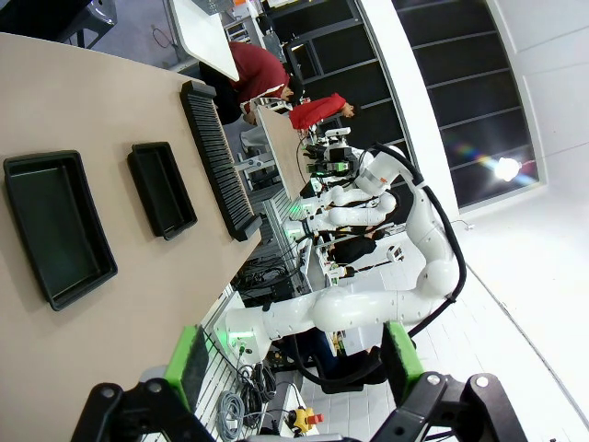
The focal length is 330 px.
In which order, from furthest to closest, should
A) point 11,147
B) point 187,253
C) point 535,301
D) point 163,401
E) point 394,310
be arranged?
point 535,301 > point 394,310 > point 187,253 > point 11,147 > point 163,401

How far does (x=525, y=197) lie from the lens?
428.6 centimetres

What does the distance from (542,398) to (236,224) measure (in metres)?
2.401

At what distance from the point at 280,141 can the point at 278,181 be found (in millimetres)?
339

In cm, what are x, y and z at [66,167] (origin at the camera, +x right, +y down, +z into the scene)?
(-32.6, -8.4, 39.3)

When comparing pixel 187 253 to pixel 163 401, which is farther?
pixel 187 253

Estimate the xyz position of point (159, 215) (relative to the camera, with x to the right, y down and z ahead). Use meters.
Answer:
(-0.267, -0.021, 0.621)

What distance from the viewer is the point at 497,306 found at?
2759 mm

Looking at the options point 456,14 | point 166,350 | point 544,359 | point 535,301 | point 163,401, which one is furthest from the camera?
point 456,14

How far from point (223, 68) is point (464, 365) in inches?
107.44

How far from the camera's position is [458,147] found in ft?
14.844

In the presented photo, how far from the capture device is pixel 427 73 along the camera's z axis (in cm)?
430.2

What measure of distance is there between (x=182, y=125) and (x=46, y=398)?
28.48 inches

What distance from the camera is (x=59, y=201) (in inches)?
14.89

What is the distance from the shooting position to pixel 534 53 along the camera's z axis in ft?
10.972

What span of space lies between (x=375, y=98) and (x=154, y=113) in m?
4.507

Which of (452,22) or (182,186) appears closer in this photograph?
(182,186)

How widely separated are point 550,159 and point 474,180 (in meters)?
1.321

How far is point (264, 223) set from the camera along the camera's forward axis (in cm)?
205.3

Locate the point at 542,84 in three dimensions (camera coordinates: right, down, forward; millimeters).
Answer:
(3516, -2006, 3457)

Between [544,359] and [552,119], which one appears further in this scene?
[552,119]

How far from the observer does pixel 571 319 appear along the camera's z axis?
207.3 centimetres

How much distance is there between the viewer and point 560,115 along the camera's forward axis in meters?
3.323
